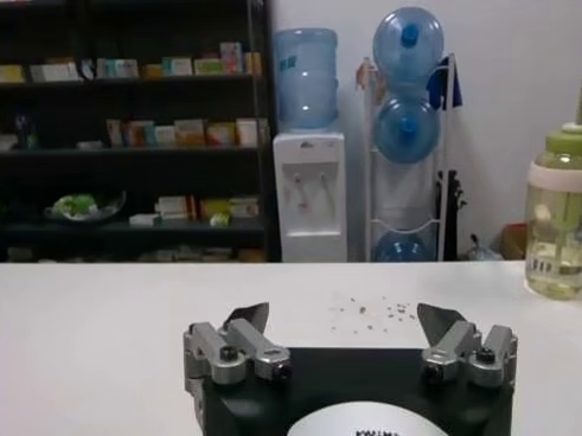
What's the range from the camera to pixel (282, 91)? 1.67m
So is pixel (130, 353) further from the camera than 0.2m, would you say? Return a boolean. True
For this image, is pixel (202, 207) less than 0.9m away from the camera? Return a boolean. False
